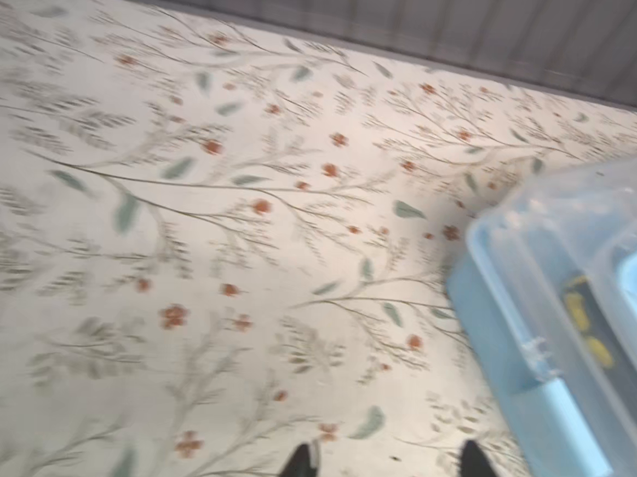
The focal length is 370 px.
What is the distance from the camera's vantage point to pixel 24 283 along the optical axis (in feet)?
0.93

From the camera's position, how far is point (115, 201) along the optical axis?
321mm

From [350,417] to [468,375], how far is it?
0.10 m

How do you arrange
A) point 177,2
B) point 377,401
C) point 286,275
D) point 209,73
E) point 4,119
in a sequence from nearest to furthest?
point 377,401, point 286,275, point 4,119, point 209,73, point 177,2

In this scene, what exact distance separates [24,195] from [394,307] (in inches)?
11.26

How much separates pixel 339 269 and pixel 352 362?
7.2 cm

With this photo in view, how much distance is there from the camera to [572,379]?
0.19 m

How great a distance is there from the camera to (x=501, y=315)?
22.4 centimetres

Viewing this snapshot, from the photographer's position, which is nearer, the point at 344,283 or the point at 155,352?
the point at 155,352

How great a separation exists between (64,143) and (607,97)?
682mm

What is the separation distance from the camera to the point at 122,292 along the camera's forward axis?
0.28 meters

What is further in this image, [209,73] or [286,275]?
[209,73]

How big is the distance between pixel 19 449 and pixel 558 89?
0.68 meters

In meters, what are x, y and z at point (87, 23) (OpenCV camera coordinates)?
(-0.222, -0.199, 0.424)

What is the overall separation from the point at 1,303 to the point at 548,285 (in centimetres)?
34.3

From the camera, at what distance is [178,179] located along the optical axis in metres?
0.34

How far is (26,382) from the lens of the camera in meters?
0.25

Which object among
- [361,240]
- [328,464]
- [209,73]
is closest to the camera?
[328,464]

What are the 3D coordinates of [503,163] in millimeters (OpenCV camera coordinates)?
(209, -79, 387)

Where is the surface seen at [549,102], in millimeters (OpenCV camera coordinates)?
(311, -173, 456)

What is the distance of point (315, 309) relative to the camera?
0.29 meters

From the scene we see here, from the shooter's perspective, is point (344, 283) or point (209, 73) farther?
point (209, 73)

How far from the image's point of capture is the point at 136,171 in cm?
33.8
